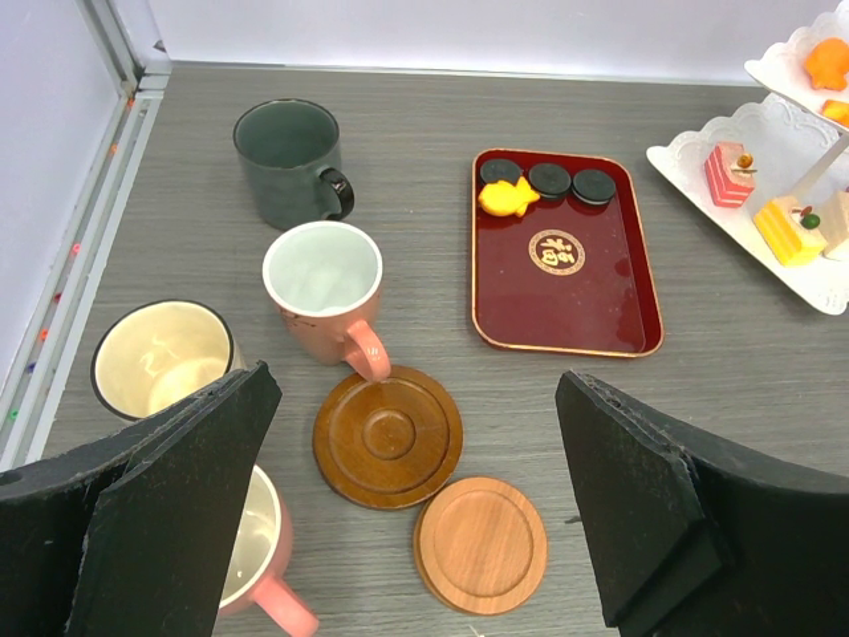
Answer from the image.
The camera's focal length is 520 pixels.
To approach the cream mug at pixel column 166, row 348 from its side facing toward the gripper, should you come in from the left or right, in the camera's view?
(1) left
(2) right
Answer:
2
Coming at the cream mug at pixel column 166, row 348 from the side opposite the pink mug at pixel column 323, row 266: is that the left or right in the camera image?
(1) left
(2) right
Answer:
1
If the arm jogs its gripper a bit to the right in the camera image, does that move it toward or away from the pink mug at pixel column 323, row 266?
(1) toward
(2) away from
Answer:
2
